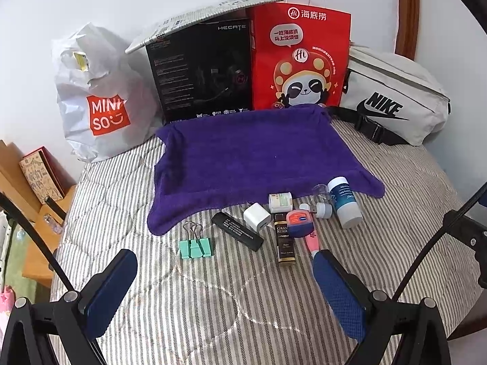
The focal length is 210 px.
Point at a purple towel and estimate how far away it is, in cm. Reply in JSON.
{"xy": [229, 159], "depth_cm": 38.5}
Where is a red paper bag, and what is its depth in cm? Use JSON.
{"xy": [300, 43], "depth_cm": 34.0}
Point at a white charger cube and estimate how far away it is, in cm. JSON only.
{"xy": [256, 218], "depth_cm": 27.9}
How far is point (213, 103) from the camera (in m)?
0.448
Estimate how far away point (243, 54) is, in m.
0.366
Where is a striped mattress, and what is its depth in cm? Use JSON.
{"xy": [229, 324], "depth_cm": 21.4}
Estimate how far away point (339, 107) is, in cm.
44.5
